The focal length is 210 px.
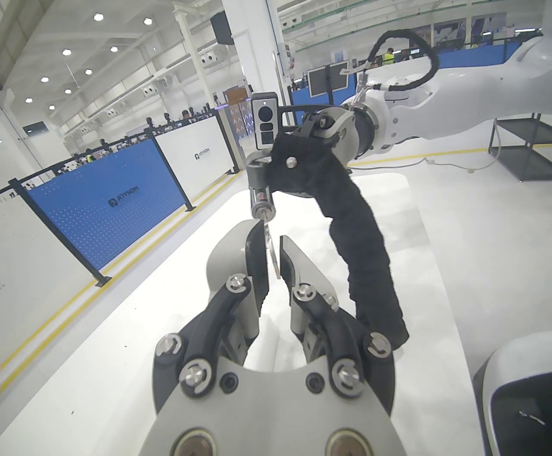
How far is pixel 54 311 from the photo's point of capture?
1.774m

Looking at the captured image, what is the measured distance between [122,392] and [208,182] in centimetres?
337.3

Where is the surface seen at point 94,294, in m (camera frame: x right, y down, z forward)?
(-1.676, 0.567, 1.886)

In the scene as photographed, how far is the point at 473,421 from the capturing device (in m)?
0.157

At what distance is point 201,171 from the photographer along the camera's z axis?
322.4cm

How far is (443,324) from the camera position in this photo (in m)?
0.233

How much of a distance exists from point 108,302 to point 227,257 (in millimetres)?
2206

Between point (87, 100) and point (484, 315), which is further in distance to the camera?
point (87, 100)

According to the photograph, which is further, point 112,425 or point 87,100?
point 87,100

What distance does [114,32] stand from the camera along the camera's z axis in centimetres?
346.8

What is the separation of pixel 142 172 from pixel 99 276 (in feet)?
4.043

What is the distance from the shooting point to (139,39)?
402.5 centimetres

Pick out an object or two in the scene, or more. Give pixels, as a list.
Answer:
- silver key [272, 254]
- small metal lock [261, 190]

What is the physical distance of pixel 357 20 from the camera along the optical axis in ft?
11.904

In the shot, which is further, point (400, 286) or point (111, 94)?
point (111, 94)

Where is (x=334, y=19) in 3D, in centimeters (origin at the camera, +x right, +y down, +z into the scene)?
(124.3, -413.3, 367.6)

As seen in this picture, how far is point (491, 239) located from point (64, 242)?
3301 mm

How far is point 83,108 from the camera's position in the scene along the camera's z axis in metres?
4.827
